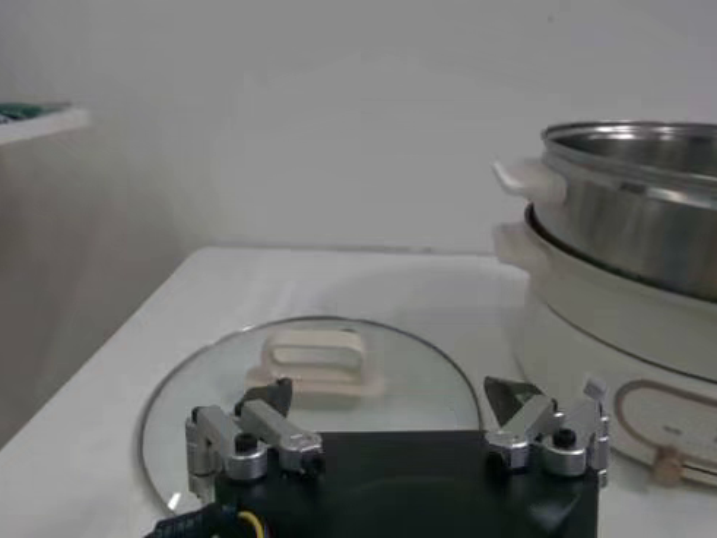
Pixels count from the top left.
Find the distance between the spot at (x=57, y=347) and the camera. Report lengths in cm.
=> approximately 86.5 cm
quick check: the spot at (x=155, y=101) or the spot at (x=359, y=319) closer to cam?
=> the spot at (x=359, y=319)
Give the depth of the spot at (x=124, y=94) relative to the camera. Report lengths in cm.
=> approximately 68.2 cm
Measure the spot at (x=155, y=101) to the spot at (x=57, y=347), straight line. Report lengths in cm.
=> approximately 49.1 cm
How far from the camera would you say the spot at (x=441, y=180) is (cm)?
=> approximately 69.9 cm
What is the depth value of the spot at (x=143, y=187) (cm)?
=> approximately 73.6 cm
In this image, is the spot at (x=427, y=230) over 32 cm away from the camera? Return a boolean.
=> true
